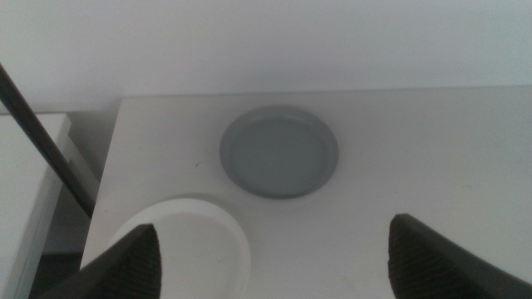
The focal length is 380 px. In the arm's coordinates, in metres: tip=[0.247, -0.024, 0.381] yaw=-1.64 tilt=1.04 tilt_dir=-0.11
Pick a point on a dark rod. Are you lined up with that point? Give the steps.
Dark rod: at (41, 132)
Going straight down, the gripper lands: below the image
Error right in the image ≈ -0.246 m
Error up in the image ≈ 0.239 m
Image right, in the arm's axes = (cos(yaw), sin(yaw)) = (cos(-1.64), sin(-1.64)) = (-0.069, -0.998)
Image up, in the arm's axes = (-sin(yaw), cos(yaw)) = (0.998, -0.069)
Move = error right × image right + error up × image up = -0.246 × (-0.069, -0.998) + 0.239 × (0.998, -0.069) = (0.255, 0.229) m
Goal = tip + move = (0.247, -0.024) + (0.255, 0.229) = (0.502, 0.205) m
Length of the move = √(0.255² + 0.229²) = 0.343 m
Lined up (within 0.02 m)? 0.343 ≥ 0.02, so no
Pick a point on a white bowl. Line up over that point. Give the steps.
White bowl: at (187, 248)
Going straight down, the gripper lands: below the image
Error right in the image ≈ -0.091 m
Error up in the image ≈ 0.163 m
Image right, in the arm's axes = (cos(yaw), sin(yaw)) = (cos(-1.64), sin(-1.64)) = (-0.069, -0.998)
Image up, in the arm's axes = (-sin(yaw), cos(yaw)) = (0.998, -0.069)
Move = error right × image right + error up × image up = -0.091 × (-0.069, -0.998) + 0.163 × (0.998, -0.069) = (0.169, 0.080) m
Goal = tip + move = (0.247, -0.024) + (0.169, 0.080) = (0.416, 0.056) m
Length of the move = √(0.169² + 0.080²) = 0.187 m
Already lined up (within 0.02 m)? 0.187 ≥ 0.02, so no
